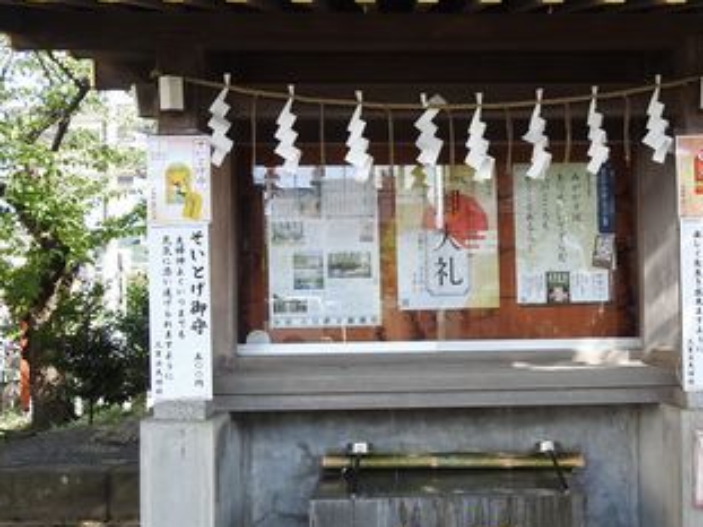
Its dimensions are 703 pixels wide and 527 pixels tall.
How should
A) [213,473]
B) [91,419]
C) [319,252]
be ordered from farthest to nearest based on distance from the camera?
[91,419]
[319,252]
[213,473]

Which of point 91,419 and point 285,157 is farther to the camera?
point 91,419

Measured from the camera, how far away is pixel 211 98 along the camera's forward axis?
4551mm

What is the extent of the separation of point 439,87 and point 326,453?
218 cm

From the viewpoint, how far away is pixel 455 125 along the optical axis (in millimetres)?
4811

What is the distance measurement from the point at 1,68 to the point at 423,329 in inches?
400

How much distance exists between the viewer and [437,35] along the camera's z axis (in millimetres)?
4188

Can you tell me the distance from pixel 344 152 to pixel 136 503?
201 inches

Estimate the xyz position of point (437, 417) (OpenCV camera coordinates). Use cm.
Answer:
(50, 89, 485)

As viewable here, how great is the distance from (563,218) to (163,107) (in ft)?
7.52

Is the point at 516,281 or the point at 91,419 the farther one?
the point at 91,419

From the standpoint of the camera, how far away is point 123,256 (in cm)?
2777

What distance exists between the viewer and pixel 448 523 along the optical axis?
409cm

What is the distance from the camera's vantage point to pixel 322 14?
418cm

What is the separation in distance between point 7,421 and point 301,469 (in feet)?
36.1

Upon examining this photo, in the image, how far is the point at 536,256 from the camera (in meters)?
4.88

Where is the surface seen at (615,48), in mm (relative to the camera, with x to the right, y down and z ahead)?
(1394, -1133, 4340)

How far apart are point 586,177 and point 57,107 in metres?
9.70

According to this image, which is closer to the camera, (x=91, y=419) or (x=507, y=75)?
(x=507, y=75)

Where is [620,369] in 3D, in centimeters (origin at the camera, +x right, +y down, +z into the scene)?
(144, 57, 438)

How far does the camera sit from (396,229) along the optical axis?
4949 mm

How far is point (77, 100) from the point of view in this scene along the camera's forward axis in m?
12.3

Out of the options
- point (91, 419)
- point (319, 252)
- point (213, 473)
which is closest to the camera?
point (213, 473)
